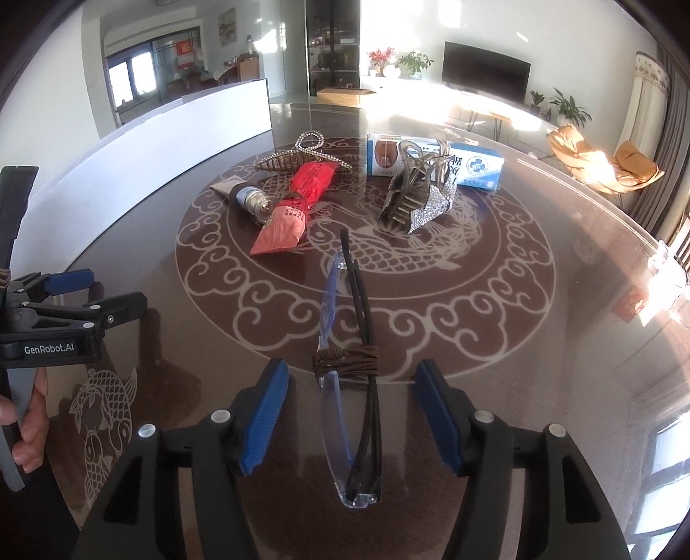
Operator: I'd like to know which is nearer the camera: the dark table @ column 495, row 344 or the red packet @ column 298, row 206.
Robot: dark table
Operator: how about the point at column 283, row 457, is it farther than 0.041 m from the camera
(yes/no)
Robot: yes
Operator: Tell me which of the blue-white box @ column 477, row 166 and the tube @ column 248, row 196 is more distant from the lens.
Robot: blue-white box
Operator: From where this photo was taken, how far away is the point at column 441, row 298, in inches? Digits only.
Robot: 5.8
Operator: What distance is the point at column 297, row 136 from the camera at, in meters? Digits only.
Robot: 0.336
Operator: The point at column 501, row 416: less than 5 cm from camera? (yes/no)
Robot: no
